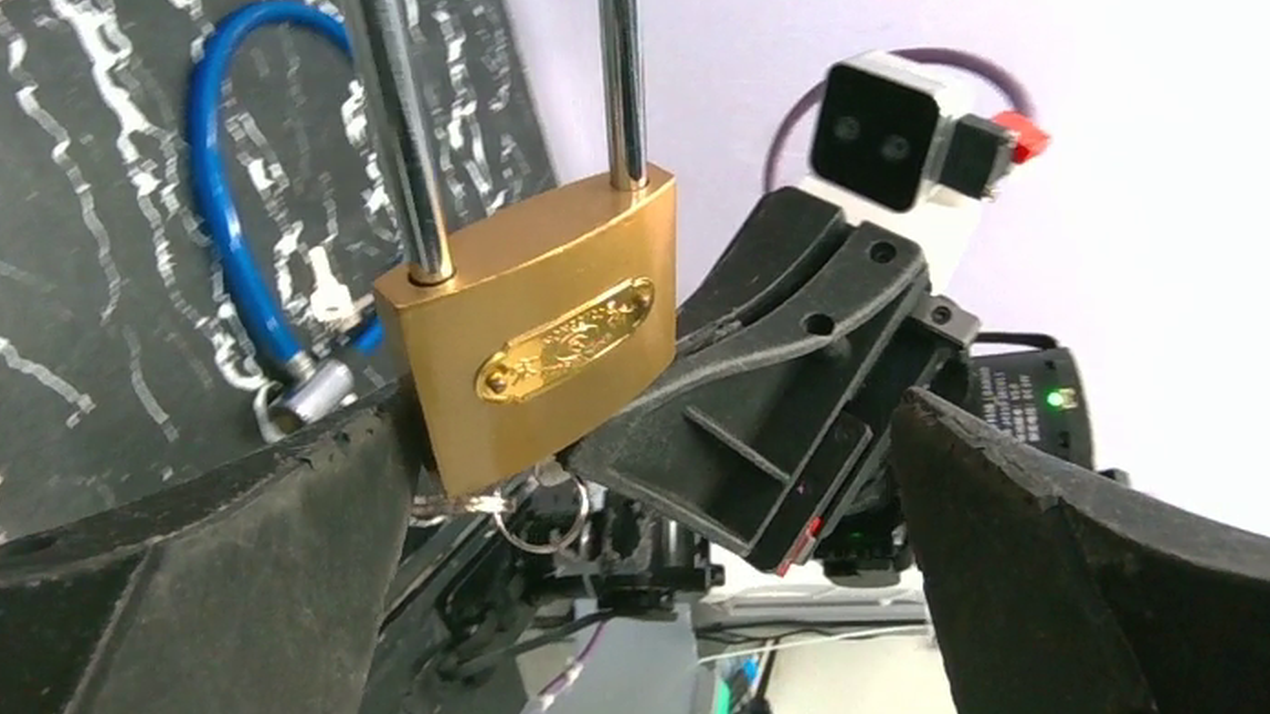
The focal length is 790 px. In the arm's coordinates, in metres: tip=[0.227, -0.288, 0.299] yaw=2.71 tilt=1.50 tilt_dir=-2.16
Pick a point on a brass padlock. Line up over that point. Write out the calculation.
Brass padlock: at (529, 305)
Where the gripper would land: left of the picture
Offset right in the picture: about -0.034 m (measured in the arm's xy plane; from this camera angle, the point appears right of the landing spot)
Offset up in the picture: about 0.004 m
Picture right, in the arm's axes = (cos(yaw), sin(yaw)) = (cos(2.71), sin(2.71)) = (-0.908, 0.418)
Picture up, in the arm's axes = (-sin(yaw), cos(yaw)) = (-0.418, -0.908)
Move = offset right * picture right + offset up * picture up = -0.034 * (-0.908, 0.418) + 0.004 * (-0.418, -0.908) = (0.029, -0.018) m
Target = tip + move = (0.227, -0.288) + (0.029, -0.018) = (0.256, -0.306) m
Distance to move = sqrt(0.029^2 + (-0.018)^2) = 0.034 m
Lined up to begin with (within 0.02 m)? 0.034 >= 0.02, so no
